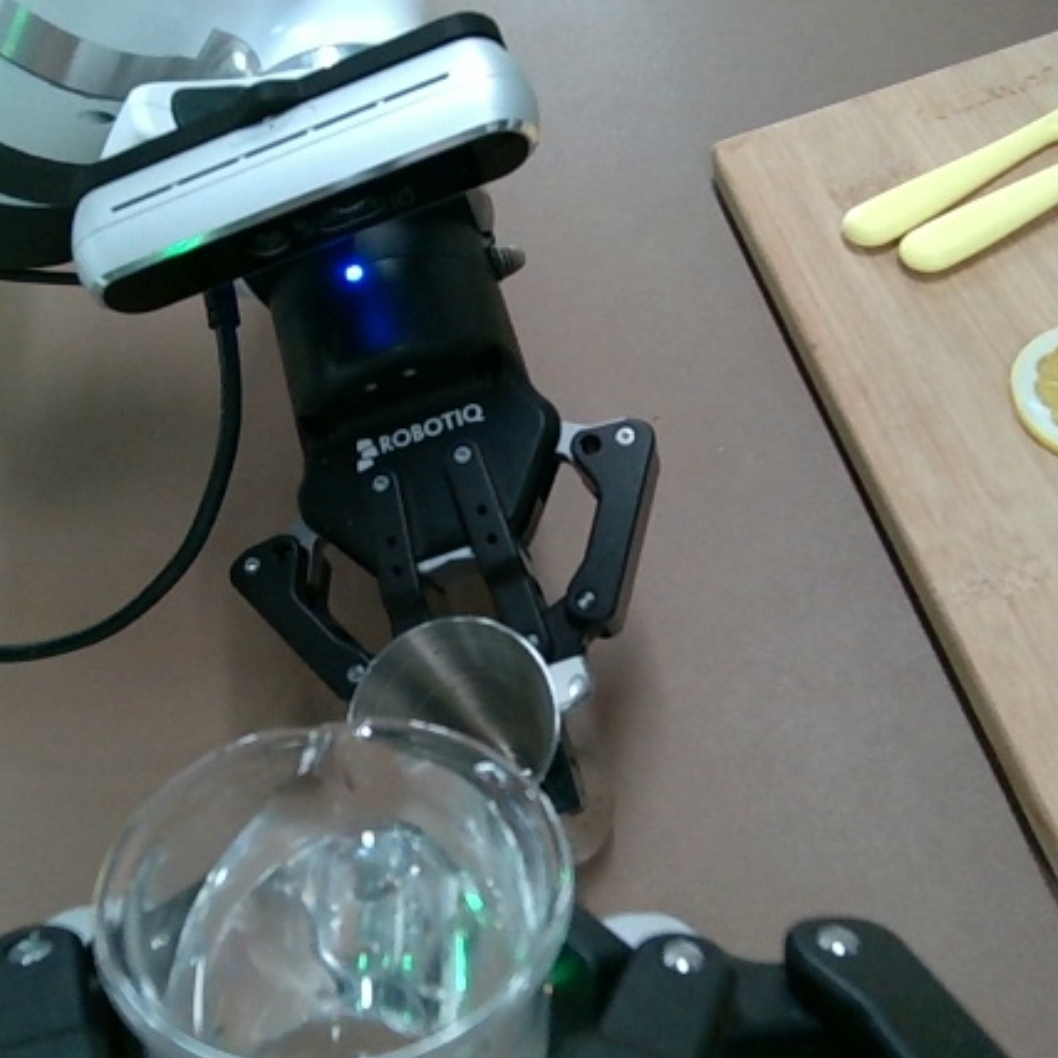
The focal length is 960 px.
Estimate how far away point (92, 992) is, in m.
0.10
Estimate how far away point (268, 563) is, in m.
0.28
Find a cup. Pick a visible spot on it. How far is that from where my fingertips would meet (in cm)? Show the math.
Where the fingertips would meet: pixel (389, 859), depth ≈ 16.4 cm
Cup: pixel (333, 913), depth ≈ 13.2 cm
Forward = object depth − fingertip depth = 13.2 − 16.4 = -3.2 cm
Right of the fingertips ≈ -0.6 cm
Down from the fingertips ≈ -0.4 cm
Total distance = √(forward² + right² + down²) = √((-3.2)² + (-0.6)² + (-0.4)²) = 3.3 cm
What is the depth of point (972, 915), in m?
0.28
